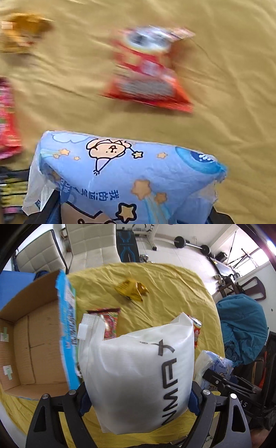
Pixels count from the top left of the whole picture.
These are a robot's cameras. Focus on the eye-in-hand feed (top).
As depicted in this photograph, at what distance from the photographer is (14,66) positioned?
0.29 m

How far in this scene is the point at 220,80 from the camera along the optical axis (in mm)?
220

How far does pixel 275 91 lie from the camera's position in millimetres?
203

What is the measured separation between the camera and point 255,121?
205mm

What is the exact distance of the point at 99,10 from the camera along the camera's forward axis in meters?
0.27

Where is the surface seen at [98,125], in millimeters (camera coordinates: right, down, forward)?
(-43, 15, 248)

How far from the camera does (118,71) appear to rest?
217mm

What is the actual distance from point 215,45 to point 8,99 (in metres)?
0.27

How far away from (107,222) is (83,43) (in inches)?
9.01

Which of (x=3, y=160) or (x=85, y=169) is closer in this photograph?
(x=85, y=169)

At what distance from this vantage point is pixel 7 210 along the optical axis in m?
0.25

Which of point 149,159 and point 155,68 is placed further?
point 155,68

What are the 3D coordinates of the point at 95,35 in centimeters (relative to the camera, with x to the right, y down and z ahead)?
(-5.0, -9.3, 26.5)

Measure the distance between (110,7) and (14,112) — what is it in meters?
0.18

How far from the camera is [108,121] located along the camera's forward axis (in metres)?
0.24

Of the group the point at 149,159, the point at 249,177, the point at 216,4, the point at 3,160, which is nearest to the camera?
the point at 149,159

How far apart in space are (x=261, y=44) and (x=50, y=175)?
0.23 metres
